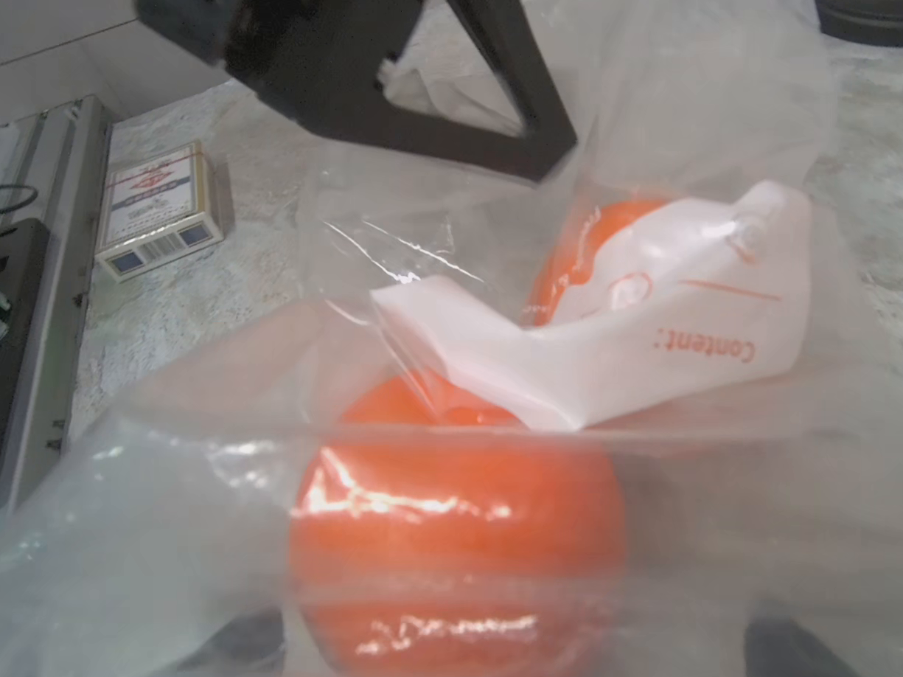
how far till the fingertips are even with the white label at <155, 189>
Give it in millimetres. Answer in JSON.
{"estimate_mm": 245}
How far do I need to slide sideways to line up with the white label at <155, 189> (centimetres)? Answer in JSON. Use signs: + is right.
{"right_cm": -22.5}
